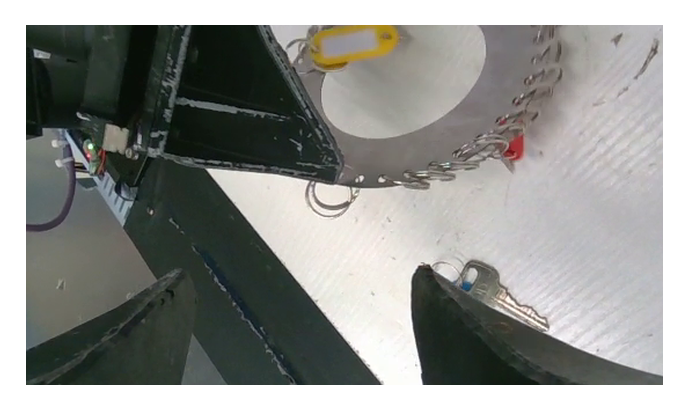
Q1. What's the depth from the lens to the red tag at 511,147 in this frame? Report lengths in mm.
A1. About 268 mm from the camera.

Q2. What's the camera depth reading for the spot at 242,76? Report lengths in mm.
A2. 193 mm from the camera.

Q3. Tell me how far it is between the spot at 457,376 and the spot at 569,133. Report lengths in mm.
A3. Around 189 mm, point to point.

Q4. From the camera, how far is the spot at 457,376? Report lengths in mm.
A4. I'd say 105 mm.

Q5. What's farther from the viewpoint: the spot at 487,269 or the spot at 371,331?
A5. I'd go with the spot at 371,331.

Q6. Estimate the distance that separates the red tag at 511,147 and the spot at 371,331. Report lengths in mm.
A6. Roughly 146 mm in a straight line.

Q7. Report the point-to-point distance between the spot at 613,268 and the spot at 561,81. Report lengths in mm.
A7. Straight line: 95 mm.

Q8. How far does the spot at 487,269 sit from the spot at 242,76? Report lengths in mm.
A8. I'd say 172 mm.

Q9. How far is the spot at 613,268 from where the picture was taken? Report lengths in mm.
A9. 251 mm from the camera.

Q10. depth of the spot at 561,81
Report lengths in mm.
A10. Approximately 257 mm.

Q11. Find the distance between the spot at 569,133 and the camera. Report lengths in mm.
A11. 257 mm or so.

